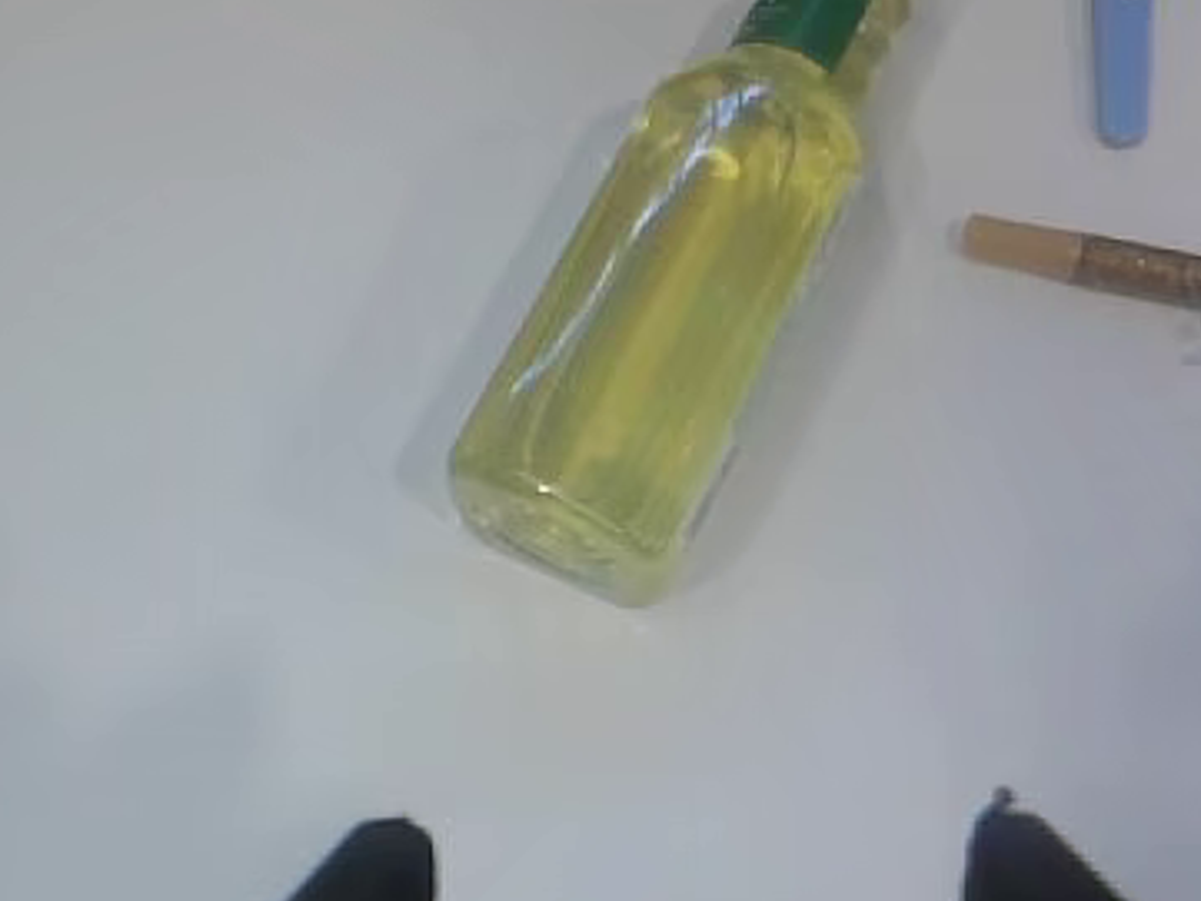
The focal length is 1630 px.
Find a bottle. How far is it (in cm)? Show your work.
Location: (597, 437)
Opposite edges: (604, 184), (804, 276)
Span in the image = √((804 - 604)² + (276 - 184)²) = 220 px
Real span ≈ 5.6 cm
Distance = focal length · real span / span in the image = 1630 · 5.6 / 220 = 41.5 cm
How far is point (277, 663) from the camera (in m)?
0.426
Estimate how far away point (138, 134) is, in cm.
47.5
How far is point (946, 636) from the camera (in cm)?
43.4
